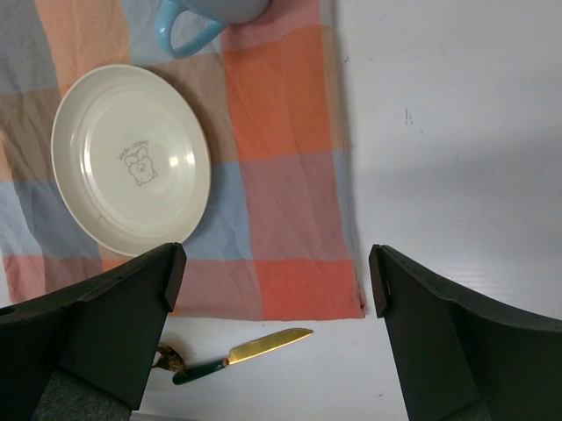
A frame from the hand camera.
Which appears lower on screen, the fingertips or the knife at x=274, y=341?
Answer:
the knife at x=274, y=341
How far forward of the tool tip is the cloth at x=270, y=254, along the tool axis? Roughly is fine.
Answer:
about 0.11 m
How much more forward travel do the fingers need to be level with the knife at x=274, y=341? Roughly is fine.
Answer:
about 0.05 m
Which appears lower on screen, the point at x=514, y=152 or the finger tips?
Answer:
the finger tips
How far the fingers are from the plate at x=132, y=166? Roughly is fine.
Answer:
about 0.29 m
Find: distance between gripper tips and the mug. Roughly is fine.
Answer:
about 0.22 m
